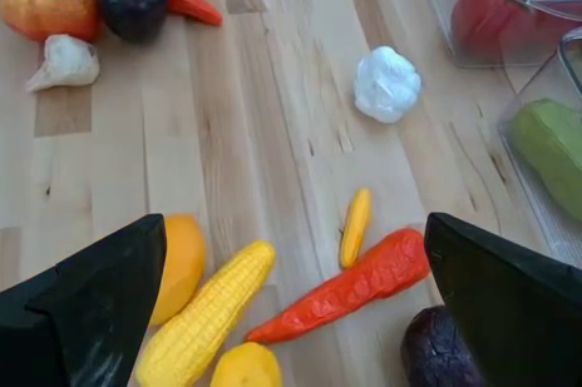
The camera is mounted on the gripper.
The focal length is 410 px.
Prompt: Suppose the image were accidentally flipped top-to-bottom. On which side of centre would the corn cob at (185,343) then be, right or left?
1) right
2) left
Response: 2

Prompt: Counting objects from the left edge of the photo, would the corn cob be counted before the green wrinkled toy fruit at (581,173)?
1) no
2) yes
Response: 2

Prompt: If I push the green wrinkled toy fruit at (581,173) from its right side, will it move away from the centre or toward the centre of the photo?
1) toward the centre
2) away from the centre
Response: 1

